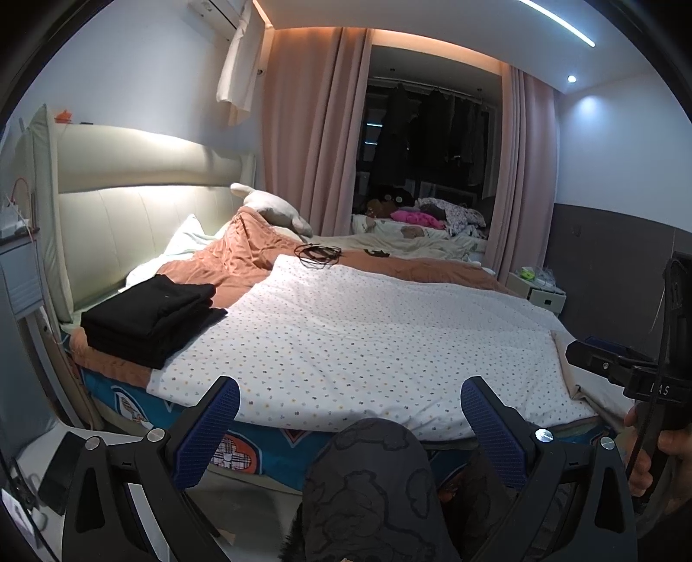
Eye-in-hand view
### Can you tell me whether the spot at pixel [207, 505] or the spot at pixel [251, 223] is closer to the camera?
The spot at pixel [207, 505] is the nearer one.

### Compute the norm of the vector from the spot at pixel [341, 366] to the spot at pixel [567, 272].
7.2 feet

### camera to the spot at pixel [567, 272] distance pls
Depth: 5.5 feet.

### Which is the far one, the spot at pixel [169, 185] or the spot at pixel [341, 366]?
That would be the spot at pixel [169, 185].

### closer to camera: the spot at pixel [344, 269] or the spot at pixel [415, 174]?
The spot at pixel [344, 269] is in front.

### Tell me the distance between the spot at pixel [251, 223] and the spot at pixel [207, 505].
Estimated: 4.1 feet.

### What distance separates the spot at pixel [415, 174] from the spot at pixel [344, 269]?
Roughly 6.8 feet in a straight line.

